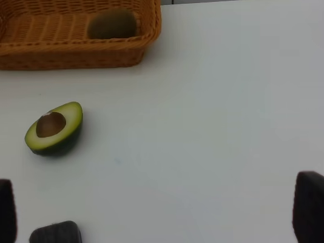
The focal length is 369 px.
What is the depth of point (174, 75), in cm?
54.2
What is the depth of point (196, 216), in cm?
39.5
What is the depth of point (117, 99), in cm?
51.6
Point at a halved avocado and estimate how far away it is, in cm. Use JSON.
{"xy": [53, 128], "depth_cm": 43.7}
